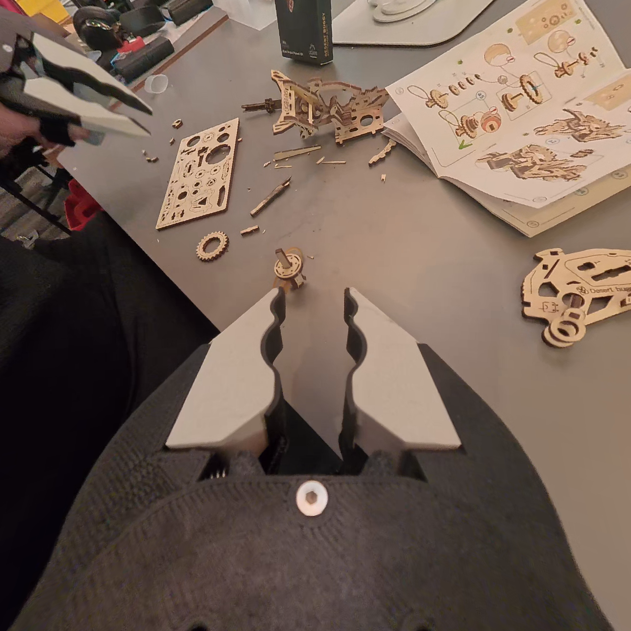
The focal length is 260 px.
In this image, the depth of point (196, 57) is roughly 54.4 centimetres.
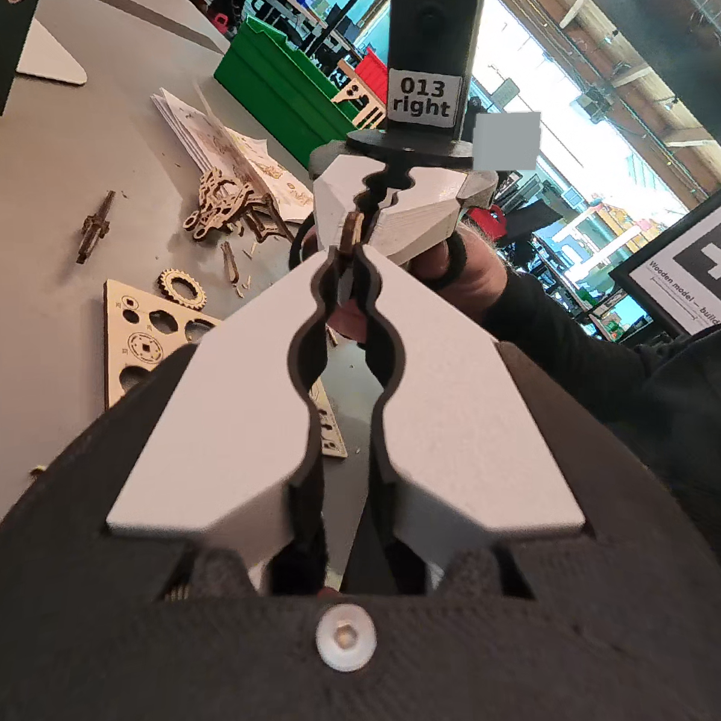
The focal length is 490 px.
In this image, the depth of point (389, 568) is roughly 31.7 centimetres.
